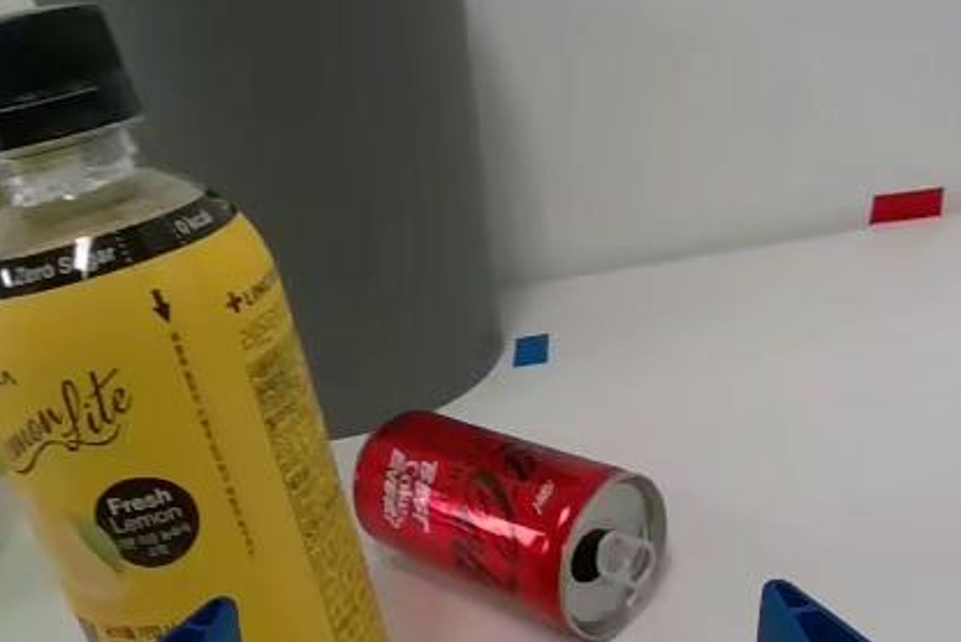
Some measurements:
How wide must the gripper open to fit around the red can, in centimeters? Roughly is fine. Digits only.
5
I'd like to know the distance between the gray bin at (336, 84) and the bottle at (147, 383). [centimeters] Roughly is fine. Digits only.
24
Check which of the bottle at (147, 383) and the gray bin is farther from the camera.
gray bin
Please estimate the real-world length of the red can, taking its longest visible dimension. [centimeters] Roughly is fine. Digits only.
11
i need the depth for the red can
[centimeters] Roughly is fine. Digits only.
27
